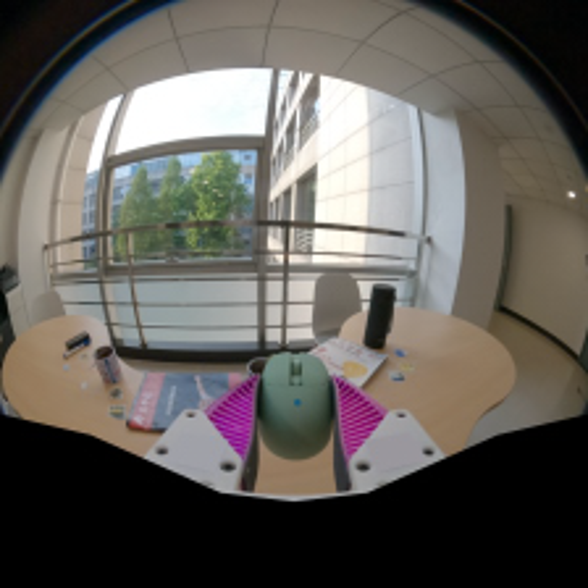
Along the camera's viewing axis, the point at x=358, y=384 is 1.8 ft out.
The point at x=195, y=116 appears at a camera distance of 4.4 ft.
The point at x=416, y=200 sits 6.5 ft from the camera.
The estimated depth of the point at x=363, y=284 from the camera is 6.9 ft.
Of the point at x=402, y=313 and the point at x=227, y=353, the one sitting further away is the point at x=227, y=353.
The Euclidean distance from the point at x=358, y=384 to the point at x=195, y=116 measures 7.0 ft.
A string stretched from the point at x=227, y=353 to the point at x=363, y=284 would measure 4.5 ft.
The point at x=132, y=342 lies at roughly 5.7 ft from the camera.
